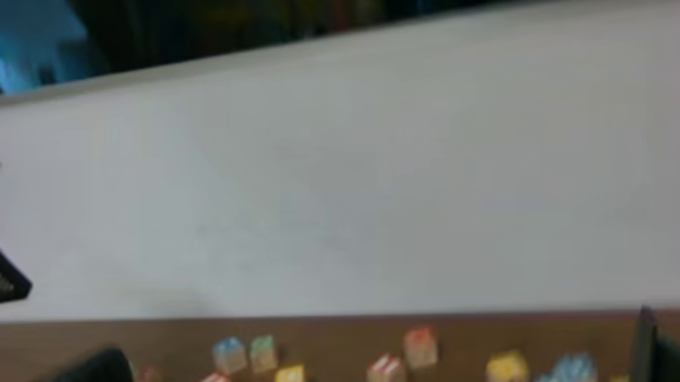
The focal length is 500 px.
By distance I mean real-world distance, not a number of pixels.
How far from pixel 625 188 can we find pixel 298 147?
1.333ft

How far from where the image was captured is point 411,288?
0.671 m

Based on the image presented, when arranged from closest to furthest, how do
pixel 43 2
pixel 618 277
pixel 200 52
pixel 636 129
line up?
pixel 636 129
pixel 618 277
pixel 200 52
pixel 43 2

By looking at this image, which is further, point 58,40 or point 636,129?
point 58,40

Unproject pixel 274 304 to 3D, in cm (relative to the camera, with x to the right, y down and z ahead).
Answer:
(-9.6, 16.9, 73.8)

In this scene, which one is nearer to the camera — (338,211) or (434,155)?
(434,155)

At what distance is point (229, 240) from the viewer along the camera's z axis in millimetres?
728

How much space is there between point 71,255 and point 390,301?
0.519 m

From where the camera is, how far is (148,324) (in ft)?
2.618

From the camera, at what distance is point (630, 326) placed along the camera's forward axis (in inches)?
21.80

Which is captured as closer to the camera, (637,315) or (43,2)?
(637,315)

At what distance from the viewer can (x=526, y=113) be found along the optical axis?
57.1cm

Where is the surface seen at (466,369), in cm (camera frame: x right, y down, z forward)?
(14.2, 19.8, 53.7)

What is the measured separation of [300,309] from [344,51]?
0.369 meters

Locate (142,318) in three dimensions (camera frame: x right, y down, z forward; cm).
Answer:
(-31.6, 20.6, 81.3)

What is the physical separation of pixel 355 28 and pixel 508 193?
0.276m

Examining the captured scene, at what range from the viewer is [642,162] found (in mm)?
549

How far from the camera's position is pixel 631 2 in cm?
51.1

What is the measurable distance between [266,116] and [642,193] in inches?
18.63

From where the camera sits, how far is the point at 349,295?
69.9 centimetres

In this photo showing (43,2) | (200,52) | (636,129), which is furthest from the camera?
(43,2)

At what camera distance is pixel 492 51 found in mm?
564

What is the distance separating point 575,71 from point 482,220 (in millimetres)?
207
